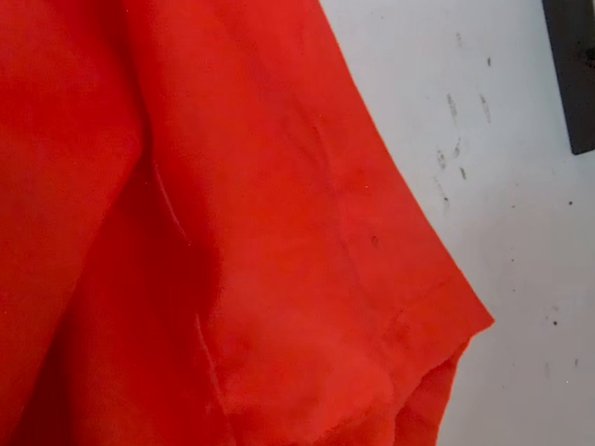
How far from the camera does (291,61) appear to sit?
0.445ft

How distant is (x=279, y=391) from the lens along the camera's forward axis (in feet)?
0.359

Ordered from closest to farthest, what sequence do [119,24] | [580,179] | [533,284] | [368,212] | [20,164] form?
[20,164] → [119,24] → [368,212] → [533,284] → [580,179]

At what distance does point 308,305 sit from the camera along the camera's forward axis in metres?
0.113

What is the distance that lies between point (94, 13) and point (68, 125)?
26 millimetres

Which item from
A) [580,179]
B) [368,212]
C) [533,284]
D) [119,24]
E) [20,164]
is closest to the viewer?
[20,164]

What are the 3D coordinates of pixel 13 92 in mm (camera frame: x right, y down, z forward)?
(-51, -22, 76)

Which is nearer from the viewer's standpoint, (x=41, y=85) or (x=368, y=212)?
(x=41, y=85)

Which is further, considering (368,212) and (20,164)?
(368,212)

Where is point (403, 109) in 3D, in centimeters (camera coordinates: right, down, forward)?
(3.8, -4.2, 20.5)

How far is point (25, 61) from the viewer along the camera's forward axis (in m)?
0.079

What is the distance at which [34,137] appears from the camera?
77 millimetres

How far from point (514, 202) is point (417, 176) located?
2.59 inches

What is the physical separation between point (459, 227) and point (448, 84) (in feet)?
0.187

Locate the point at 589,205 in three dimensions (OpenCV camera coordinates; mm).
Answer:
(143, -8, 294)

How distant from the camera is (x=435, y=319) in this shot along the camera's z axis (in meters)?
0.178

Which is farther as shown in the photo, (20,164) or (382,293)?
(382,293)

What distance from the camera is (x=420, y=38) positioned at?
0.708 ft

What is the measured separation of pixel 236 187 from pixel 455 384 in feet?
0.487

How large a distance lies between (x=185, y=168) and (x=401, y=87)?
13.1 cm

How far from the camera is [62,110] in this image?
0.273 feet

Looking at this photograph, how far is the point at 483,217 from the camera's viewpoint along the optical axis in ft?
0.767

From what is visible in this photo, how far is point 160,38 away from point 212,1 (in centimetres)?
1.6
